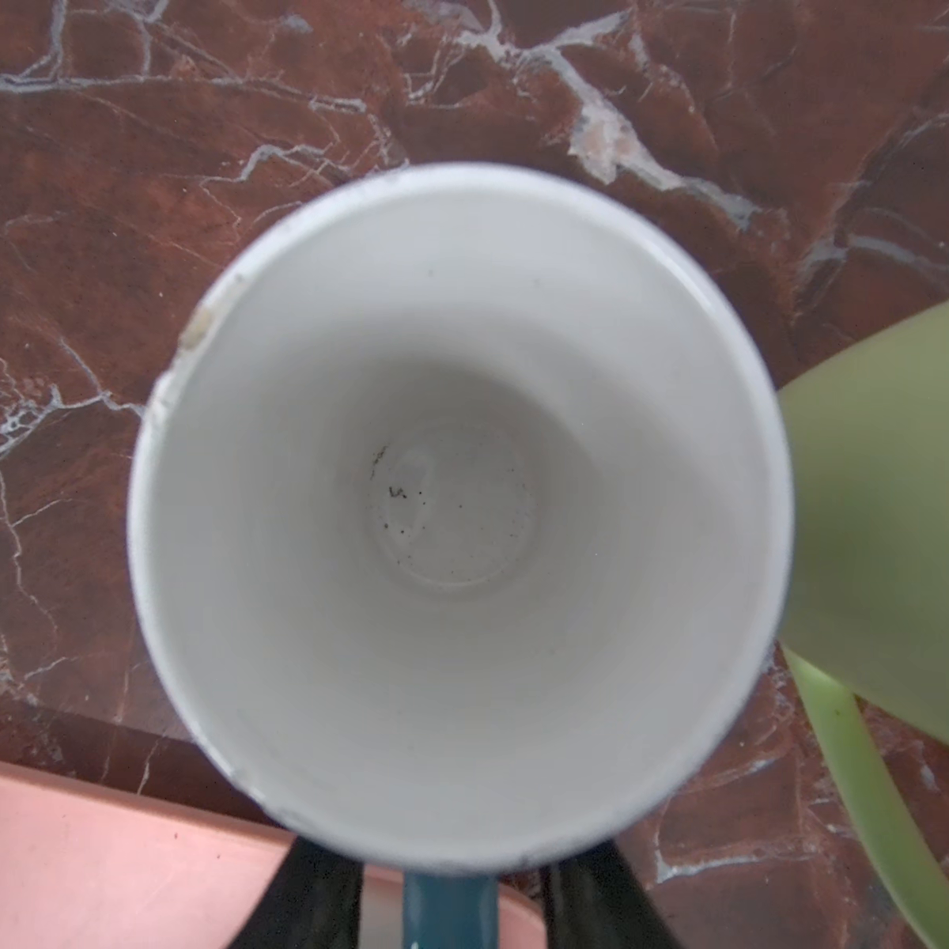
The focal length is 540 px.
### If the green mug seen at (897, 534) tows the blue mug seen at (458, 508) behind it, which way is the pair heading in the image, right or left?
Right.

### Scanning the photo from the right edge inward, does the blue mug seen at (458, 508) show up earlier than the green mug seen at (897, 534)?
No.

